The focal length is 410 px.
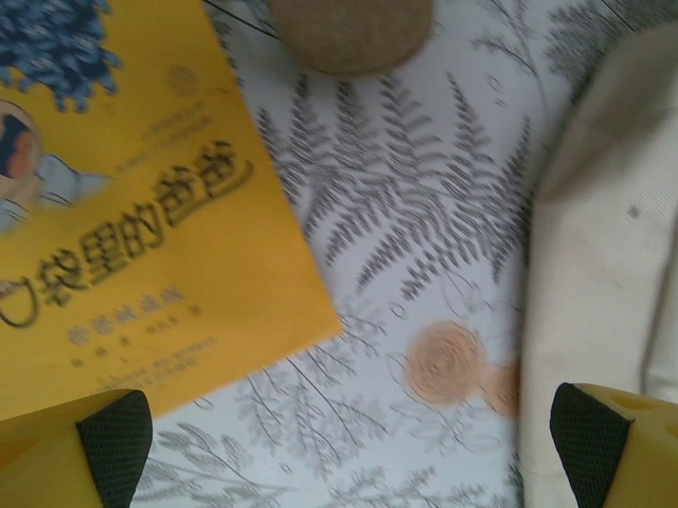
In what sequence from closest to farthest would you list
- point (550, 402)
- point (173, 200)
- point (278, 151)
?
point (173, 200) → point (278, 151) → point (550, 402)

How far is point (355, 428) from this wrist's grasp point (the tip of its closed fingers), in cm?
10.1

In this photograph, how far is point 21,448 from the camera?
0.229 ft

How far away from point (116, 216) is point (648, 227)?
7.83 inches

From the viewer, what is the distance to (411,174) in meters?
0.18

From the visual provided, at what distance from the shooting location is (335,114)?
0.549ft

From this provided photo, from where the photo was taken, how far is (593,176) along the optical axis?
16.0 centimetres

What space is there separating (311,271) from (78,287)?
0.259 feet

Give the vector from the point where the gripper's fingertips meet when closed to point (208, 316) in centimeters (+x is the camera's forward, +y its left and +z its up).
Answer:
(5.4, 5.0, 1.2)

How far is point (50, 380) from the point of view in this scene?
13.9 centimetres

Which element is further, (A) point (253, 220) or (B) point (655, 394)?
(B) point (655, 394)

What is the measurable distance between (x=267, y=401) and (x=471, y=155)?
140 mm

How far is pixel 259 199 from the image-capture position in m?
0.15

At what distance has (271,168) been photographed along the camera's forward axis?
145 millimetres

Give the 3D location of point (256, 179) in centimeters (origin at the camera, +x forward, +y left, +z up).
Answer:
(14.5, 3.0, 2.6)

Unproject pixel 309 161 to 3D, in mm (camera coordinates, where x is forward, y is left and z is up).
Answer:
(167, 13, 38)

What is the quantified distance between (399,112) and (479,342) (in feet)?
0.37

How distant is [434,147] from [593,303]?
0.10 meters

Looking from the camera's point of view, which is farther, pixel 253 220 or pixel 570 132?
pixel 570 132

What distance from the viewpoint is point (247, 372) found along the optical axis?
0.15 metres

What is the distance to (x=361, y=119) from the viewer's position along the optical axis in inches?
6.70

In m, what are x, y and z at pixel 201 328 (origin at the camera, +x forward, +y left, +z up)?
(0.148, 0.051, -0.027)

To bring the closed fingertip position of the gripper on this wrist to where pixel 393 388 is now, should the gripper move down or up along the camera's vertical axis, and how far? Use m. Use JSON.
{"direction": "down", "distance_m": 0.027}

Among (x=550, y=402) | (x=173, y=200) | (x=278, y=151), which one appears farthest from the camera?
(x=550, y=402)

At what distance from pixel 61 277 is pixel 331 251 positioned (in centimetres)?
9.6

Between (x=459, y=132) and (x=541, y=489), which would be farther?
(x=541, y=489)

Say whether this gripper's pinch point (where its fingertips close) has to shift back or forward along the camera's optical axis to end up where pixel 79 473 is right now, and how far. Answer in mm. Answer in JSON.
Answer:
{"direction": "back", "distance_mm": 22}
